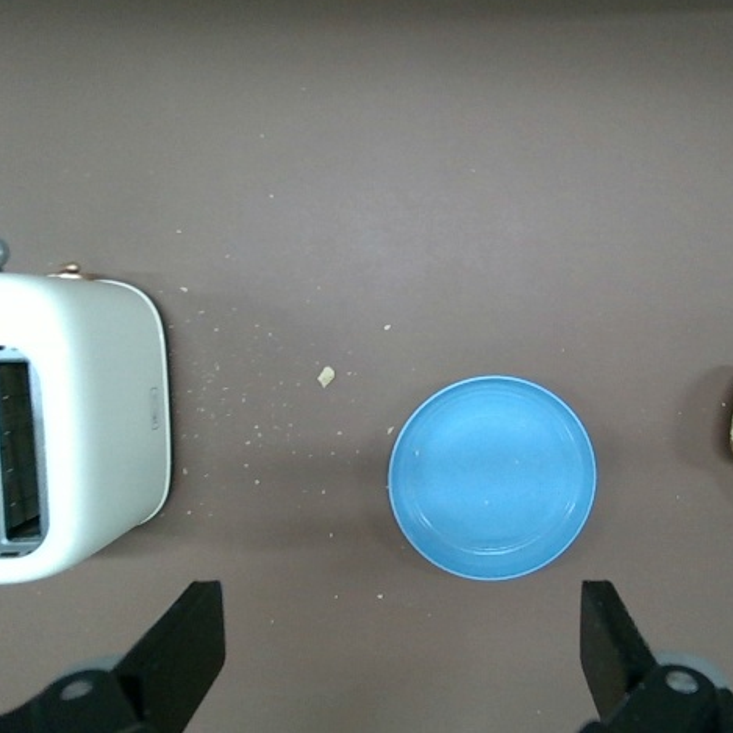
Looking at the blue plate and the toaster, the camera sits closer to the toaster.
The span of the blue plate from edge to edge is 19.6 centimeters.
